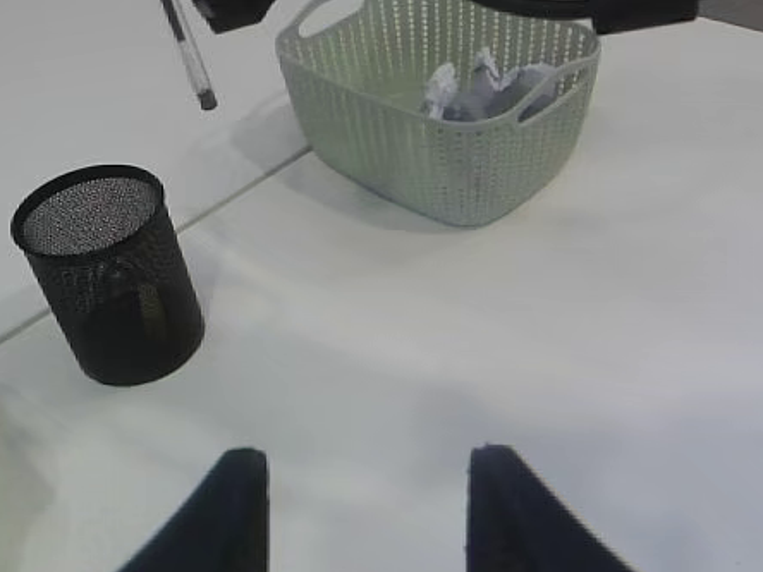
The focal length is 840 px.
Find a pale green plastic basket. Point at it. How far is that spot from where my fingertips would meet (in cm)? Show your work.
Where the fingertips would meet: pixel (367, 507), depth ≈ 12.0 cm
Pale green plastic basket: pixel (421, 28), depth ≈ 67.8 cm
Ahead = object depth - fingertip depth = 67.8 - 12.0 = 55.8 cm
Right of the fingertips ≈ 5.4 cm
Down from the fingertips ≈ -23.7 cm
Straight-line distance = √(ahead² + right² + down²) = √(55.8² + 5.4² + (-23.7)²) = 60.9 cm
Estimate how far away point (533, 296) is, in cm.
52.2
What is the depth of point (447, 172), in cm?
53.9
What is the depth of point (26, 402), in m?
0.504
